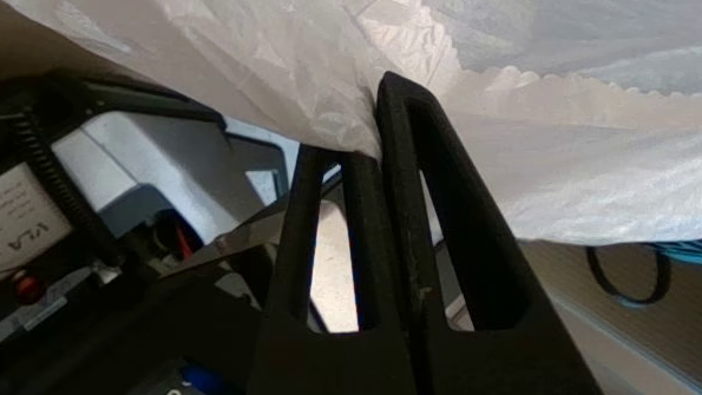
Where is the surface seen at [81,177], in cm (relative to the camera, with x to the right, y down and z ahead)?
(-20.6, -1.6, 57.8)

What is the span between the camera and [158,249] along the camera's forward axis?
681 mm

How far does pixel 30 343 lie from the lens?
58.5 centimetres

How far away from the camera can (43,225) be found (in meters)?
0.562

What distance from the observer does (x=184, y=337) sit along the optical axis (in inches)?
17.65

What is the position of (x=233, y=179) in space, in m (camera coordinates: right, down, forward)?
(-0.114, -0.018, 0.737)

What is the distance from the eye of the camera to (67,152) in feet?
1.839

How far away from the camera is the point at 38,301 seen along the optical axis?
1.921ft

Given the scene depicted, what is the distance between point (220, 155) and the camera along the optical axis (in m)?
0.716

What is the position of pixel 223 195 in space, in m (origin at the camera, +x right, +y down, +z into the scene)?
(-0.121, -0.003, 0.727)

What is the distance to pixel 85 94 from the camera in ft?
1.897

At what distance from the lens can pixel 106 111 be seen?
0.585 metres

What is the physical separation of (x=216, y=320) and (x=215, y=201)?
277 mm
